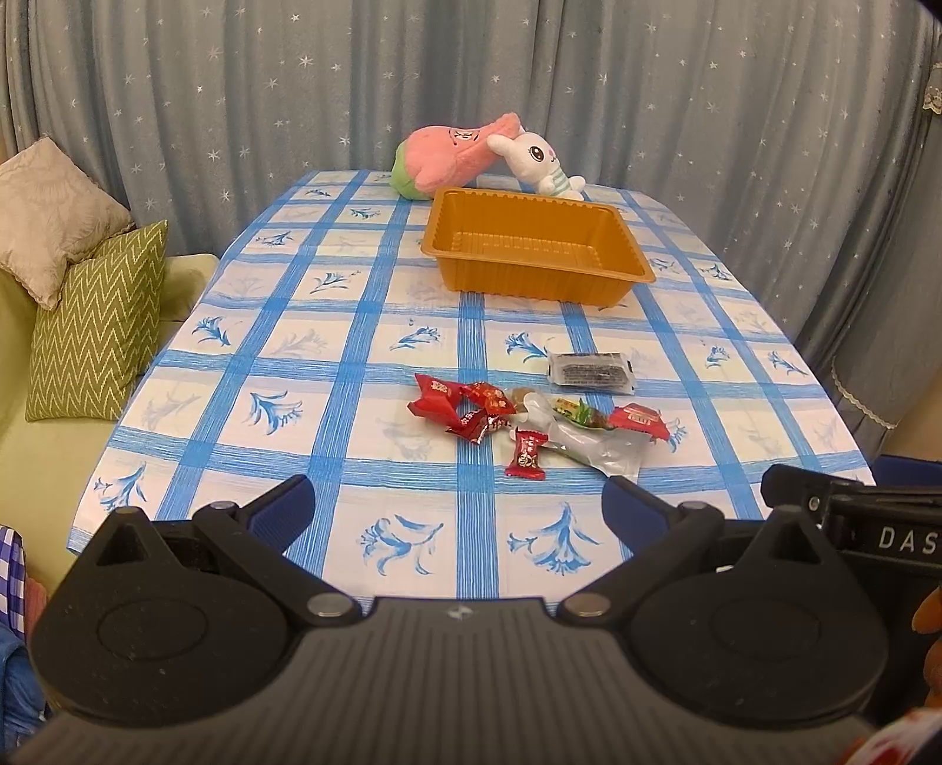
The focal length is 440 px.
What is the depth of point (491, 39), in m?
0.688
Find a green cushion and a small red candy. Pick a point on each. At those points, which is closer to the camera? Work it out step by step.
Green cushion: at (89, 352), depth ≈ 67.0 cm
Small red candy: at (524, 466), depth ≈ 33.3 cm
Comparison: 33.3 < 67.0
Answer: small red candy
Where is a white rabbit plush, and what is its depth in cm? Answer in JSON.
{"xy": [531, 158], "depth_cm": 65.4}
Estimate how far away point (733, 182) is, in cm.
91.8
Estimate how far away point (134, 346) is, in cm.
75.1
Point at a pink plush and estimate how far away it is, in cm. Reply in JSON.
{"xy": [440, 155], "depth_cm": 66.6}
